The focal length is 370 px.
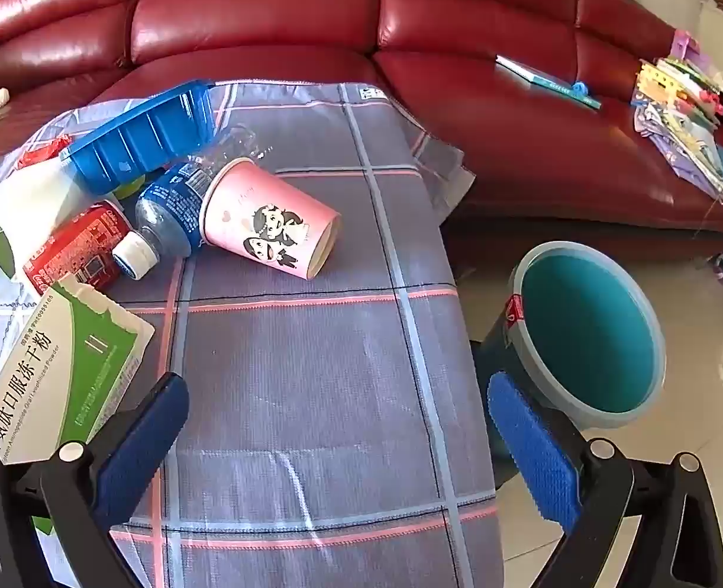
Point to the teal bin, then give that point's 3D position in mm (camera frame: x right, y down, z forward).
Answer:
(592, 327), at (340, 54, 456)

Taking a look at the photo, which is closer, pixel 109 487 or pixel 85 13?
pixel 109 487

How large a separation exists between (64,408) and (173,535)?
9.7 cm

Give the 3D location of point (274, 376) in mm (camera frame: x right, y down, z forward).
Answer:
(-55, 53, 223)

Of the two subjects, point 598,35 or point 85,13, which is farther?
point 598,35

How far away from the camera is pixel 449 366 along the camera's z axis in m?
0.241

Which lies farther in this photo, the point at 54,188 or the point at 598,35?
the point at 598,35

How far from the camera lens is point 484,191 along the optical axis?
56.8 centimetres

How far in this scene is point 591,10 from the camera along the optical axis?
791mm

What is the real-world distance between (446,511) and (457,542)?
0.022 metres

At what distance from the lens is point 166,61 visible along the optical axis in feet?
2.289

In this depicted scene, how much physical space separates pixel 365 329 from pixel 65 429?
207 millimetres

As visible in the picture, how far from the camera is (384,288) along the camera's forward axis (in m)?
0.273

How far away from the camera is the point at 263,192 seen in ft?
0.763

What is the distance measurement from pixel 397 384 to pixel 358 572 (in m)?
0.122

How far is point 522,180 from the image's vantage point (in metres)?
0.573

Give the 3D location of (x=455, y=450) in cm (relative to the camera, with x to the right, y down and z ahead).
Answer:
(5.9, 9.8, 20.7)

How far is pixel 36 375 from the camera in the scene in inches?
5.76
